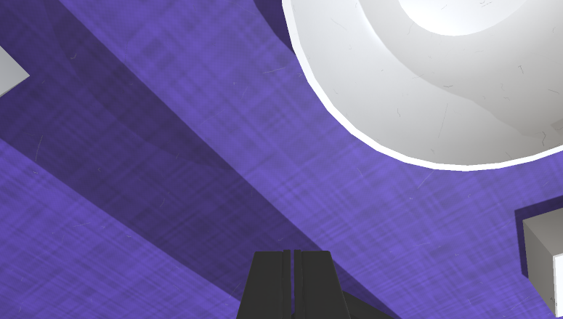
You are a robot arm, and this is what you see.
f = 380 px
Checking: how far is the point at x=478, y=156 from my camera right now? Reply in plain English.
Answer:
Maybe 168 millimeters.
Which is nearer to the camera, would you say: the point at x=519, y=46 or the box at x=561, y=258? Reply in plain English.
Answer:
It's the point at x=519, y=46.
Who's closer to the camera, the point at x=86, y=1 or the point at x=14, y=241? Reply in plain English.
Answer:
Looks like the point at x=86, y=1.
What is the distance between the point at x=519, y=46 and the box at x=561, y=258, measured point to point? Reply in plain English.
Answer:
Approximately 130 millimeters.
